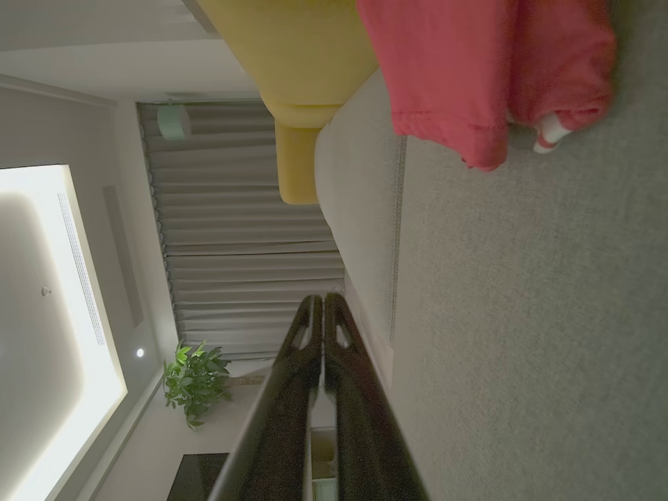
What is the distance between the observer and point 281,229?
3889mm

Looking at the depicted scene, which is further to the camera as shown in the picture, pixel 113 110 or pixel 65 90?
pixel 113 110

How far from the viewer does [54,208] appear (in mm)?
2520

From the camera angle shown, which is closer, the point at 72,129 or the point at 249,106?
the point at 72,129

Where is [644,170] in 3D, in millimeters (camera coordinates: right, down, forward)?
(104, -27, 117)

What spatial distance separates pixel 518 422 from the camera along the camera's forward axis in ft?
0.57

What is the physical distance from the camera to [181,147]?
3.58 m

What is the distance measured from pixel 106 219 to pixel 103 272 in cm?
52.2

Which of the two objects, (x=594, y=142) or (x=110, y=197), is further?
(x=110, y=197)

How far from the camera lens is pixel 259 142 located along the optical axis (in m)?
3.64

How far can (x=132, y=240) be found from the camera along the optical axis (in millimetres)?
3716

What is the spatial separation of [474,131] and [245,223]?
3.83 meters

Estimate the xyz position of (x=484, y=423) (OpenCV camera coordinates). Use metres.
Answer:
(0.093, 0.106, 0.205)

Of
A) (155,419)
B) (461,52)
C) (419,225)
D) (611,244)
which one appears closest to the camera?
(611,244)

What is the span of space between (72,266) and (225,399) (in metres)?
1.97

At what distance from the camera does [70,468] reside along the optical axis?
7.804ft

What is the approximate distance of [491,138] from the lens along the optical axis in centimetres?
15.0

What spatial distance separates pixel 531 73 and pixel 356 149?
63.9 centimetres

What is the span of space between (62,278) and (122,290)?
98.6 centimetres

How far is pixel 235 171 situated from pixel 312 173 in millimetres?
1209

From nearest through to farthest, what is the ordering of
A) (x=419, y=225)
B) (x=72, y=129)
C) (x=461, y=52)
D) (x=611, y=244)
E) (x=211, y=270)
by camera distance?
(x=611, y=244), (x=461, y=52), (x=419, y=225), (x=72, y=129), (x=211, y=270)

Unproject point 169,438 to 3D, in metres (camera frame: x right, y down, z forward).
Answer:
(-1.578, 1.803, 3.068)

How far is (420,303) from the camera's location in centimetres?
31.3
